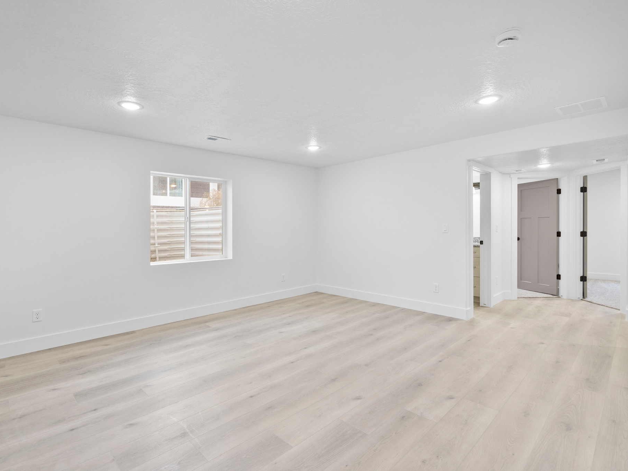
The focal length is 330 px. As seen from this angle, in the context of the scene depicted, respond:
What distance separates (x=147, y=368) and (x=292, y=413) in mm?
1509

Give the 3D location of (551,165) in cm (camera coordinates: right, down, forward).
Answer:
(344, -102, 490)

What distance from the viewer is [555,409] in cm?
232

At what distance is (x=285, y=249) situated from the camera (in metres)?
5.79

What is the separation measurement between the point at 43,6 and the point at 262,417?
2.63 m

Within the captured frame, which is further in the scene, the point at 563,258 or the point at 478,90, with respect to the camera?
the point at 563,258

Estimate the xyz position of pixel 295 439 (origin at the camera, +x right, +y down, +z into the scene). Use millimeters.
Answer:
(-115, 1216, 1950)

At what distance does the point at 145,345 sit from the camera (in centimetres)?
345

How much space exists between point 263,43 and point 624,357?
4158mm

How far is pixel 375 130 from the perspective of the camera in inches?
152

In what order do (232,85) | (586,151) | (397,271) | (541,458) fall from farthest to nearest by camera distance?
(397,271) → (586,151) → (232,85) → (541,458)

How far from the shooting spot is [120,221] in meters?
3.89

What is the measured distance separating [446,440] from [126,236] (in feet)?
12.6

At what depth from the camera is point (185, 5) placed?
1626 millimetres

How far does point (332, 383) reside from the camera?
264cm

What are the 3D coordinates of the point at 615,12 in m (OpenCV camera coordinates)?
(1.58, -1.17, 1.79)

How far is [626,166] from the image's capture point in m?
4.64

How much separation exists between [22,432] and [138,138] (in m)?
3.19

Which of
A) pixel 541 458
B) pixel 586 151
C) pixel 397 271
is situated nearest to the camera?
pixel 541 458

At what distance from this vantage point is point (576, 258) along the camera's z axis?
5.50m

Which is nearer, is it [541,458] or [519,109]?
[541,458]

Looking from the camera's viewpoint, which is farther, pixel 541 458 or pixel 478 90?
pixel 478 90

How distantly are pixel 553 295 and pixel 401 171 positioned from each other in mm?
3651
